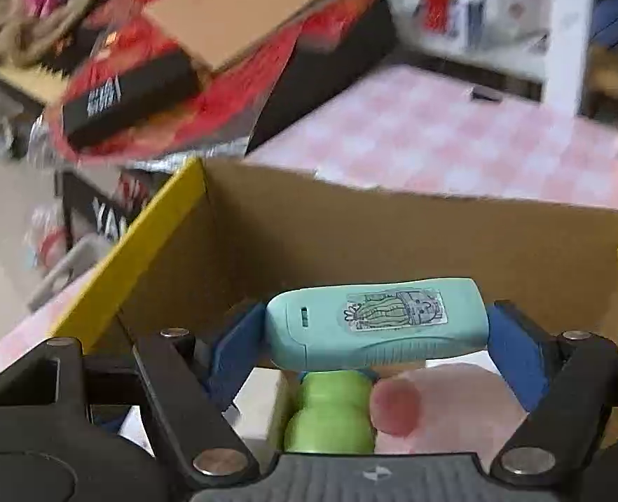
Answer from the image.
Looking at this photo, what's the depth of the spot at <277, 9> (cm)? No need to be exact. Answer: 58 centimeters.
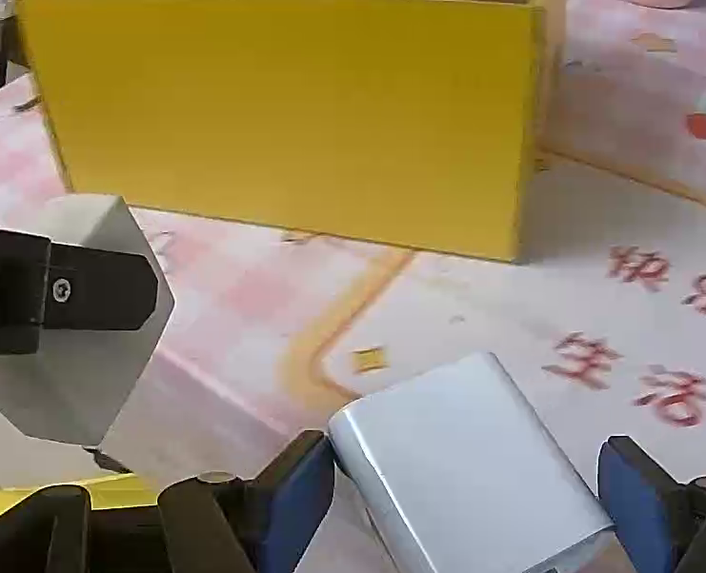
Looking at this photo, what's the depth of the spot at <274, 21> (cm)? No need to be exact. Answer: 26 centimeters.
